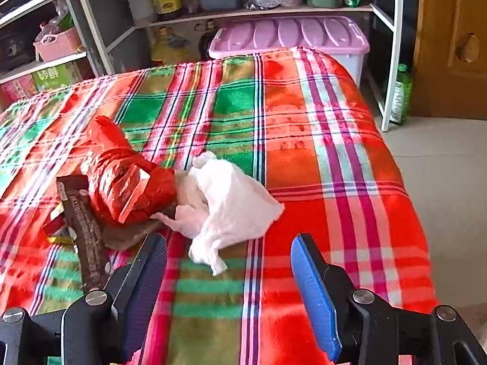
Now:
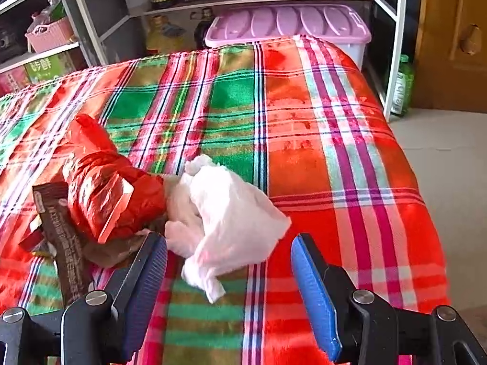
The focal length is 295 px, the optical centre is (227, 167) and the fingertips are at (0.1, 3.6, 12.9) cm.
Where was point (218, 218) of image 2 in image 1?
[221, 199]
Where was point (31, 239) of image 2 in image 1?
[52, 225]
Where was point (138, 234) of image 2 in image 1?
[152, 218]
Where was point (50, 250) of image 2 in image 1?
[71, 234]
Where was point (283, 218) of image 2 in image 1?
[277, 204]
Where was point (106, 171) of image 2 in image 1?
[125, 163]
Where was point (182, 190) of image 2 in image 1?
[190, 180]
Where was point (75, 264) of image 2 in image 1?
[94, 246]
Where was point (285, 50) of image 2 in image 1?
[283, 61]
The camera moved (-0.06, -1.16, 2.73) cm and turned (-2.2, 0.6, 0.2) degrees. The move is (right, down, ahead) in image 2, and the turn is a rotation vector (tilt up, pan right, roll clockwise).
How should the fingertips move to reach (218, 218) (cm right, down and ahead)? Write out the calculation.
Same point in image 1: (221, 199)
Lens distortion: small
With the camera's turn undone = (221, 199) rotated by (2.2, -0.6, -0.2) degrees = (218, 188)
Parallax in y = 188 - 218 = -30 px
Pixels from centre = 188 - 167 = 21 px
Depth = (focal length * move down - pixels from centre * move ahead) / parallax = (295 * (-1.16) - 21 * 2.73) / (-30) = (-342.2 - 57.33) / (-30) = -399.53 / (-30) = 13.3 cm
Right of the camera = (x - centre x) * depth / focal length = (218 - 227) * 13.3 / 295 = -0.4 cm
Down from the camera = (y - centre y) * depth / focal length = (218 - 167) * 13.3 / 295 = 2.3 cm
Offset = (right, down, depth) - fingertips = (-0.4, 2.3, 13.3) - (0.1, 3.6, 12.9) = (-0.5, -1.3, 0.4) cm
Between the fingers? maybe
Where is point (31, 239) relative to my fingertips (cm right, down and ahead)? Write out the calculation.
Same point in image 1: (52, 225)
Lens distortion: too large to triangulate
Depth: about 15.5 cm
Right of the camera: about -12.5 cm
Down from the camera: about 4.6 cm
Offset = (right, down, depth) - fingertips = (-12.5, 4.6, 15.5) - (0.1, 3.6, 12.9) = (-12.6, 1.0, 2.6) cm
Between the fingers? no
